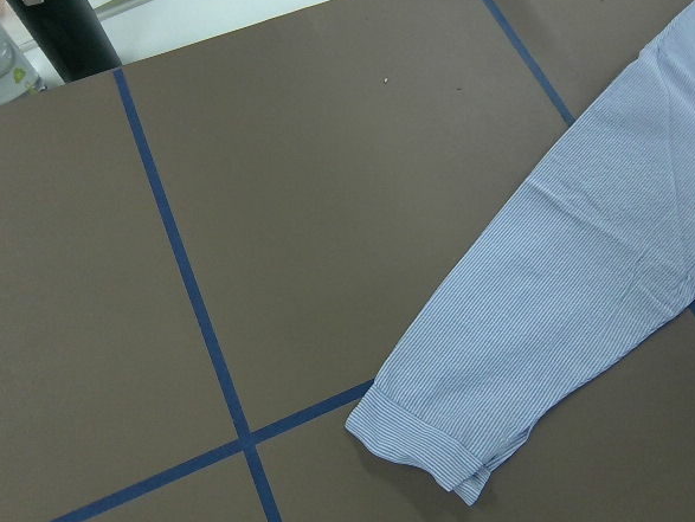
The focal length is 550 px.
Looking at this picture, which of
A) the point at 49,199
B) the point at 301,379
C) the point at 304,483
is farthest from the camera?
the point at 49,199

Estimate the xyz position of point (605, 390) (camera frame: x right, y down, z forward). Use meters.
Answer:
(0.216, 0.108, 0.453)

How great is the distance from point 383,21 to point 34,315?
448 mm

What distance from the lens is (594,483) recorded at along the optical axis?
42.6cm

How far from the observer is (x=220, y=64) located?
0.575 meters

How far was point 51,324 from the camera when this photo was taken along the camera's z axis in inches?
18.60

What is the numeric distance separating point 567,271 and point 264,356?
0.913ft

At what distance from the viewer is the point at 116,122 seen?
0.548 metres

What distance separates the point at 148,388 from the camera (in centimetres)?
45.3

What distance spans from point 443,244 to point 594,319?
147 millimetres

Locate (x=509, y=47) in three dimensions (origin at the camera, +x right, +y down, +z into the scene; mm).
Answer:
(173, -227, 586)

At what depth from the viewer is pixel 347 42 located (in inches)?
23.10

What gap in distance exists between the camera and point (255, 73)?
1.871 ft

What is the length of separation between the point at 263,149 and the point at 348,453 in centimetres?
29.2

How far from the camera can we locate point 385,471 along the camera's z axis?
0.430 meters

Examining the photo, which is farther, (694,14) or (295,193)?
(694,14)

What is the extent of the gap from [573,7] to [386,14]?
20.8 centimetres

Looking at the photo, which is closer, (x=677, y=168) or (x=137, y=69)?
(x=677, y=168)

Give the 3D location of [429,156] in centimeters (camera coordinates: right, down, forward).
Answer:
(7.9, -10.1, 53.6)

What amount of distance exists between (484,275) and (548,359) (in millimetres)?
89

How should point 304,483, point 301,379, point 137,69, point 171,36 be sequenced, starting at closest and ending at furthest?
1. point 304,483
2. point 301,379
3. point 137,69
4. point 171,36

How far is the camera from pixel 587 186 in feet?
1.716

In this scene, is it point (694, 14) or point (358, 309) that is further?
point (694, 14)
